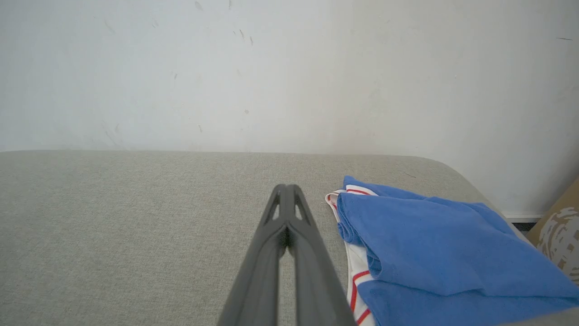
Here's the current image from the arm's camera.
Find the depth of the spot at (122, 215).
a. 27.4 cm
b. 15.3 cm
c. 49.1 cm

a

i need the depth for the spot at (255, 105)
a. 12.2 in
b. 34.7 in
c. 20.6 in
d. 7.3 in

c

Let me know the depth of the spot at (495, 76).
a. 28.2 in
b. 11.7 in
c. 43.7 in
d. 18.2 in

d

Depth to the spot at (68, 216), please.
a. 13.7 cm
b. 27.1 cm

b

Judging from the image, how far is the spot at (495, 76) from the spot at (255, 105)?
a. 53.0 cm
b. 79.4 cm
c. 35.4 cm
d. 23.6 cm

a

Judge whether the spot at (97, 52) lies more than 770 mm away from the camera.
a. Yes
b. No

b

